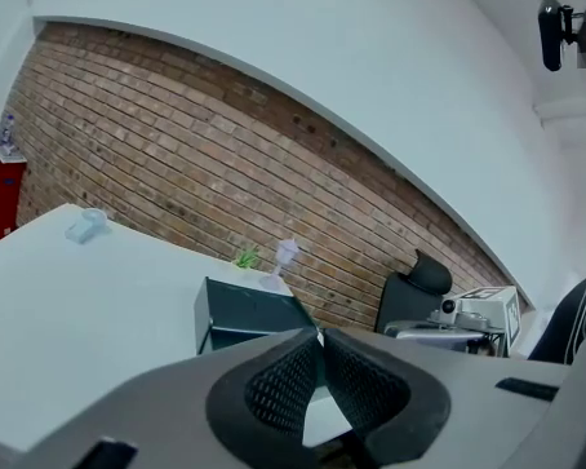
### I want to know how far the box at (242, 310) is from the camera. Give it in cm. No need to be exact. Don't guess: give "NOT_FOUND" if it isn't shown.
The box at (242, 310) sits 36 centimeters from the camera.

